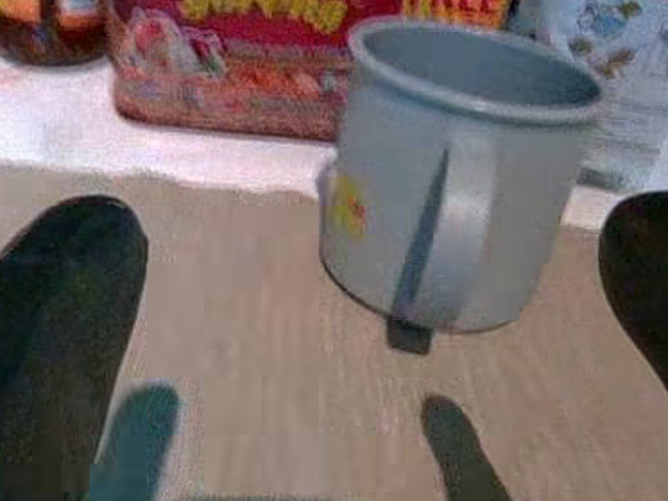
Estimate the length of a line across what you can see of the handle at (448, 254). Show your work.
True size ~ 5.4 cm
Edge pixels: (434, 325), (474, 131)
Apparent size = sqrt((474 - 434)**2 + (325 - 131)**2) = 198 px
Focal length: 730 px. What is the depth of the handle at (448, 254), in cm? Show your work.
Depth = focal length * true size / apparent size = 730 * 5.4 / 198 = 19.9 cm
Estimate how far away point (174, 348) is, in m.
0.205
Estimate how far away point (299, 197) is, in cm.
29.1
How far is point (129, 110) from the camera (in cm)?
32.7
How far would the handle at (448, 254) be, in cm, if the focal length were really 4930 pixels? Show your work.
Depth = focal length * true size / apparent size = 4930 * 5.4 / 198 = 134.5 cm
